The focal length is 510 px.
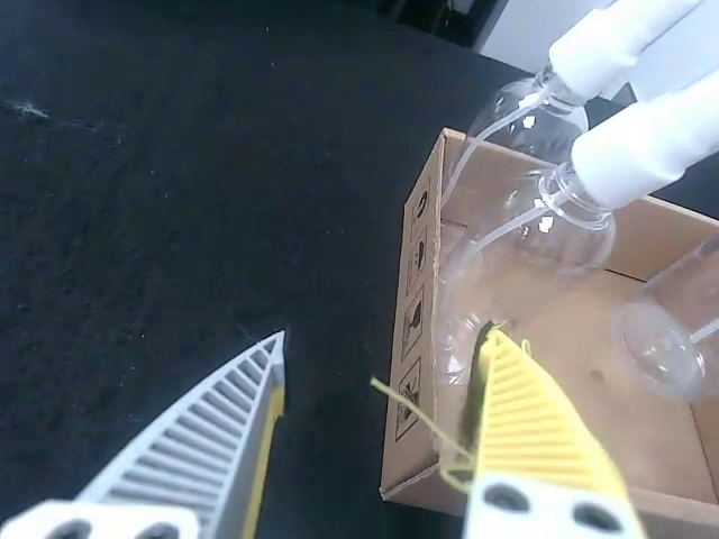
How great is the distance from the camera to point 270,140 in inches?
10.84

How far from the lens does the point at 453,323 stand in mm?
220

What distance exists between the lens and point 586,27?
16.3cm

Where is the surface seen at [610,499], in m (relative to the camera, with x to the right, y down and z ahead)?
(0.039, 0.035, 0.075)

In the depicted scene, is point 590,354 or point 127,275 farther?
point 590,354

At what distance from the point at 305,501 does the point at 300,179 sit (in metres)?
0.154

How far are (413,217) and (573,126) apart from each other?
8.5 cm

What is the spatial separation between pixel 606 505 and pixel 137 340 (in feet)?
0.538

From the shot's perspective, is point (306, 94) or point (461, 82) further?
point (461, 82)

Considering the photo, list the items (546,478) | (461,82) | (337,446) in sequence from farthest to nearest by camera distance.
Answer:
1. (461,82)
2. (337,446)
3. (546,478)

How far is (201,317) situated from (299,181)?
9.4 cm

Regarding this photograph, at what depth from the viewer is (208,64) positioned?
299mm

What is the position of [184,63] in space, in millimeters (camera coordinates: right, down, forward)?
(-92, -114, 294)

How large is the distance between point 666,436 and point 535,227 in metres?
0.128

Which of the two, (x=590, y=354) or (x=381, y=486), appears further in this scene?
(x=590, y=354)

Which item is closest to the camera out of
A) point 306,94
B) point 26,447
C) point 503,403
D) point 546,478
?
point 546,478

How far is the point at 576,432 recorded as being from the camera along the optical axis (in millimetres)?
93

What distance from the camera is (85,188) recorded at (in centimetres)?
22.4

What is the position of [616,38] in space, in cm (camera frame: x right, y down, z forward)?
(8.1, -6.7, 15.4)

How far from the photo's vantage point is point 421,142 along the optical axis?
313mm

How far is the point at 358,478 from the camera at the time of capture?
0.601 ft

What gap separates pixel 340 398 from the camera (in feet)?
0.654

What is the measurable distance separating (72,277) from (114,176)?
5.6 centimetres
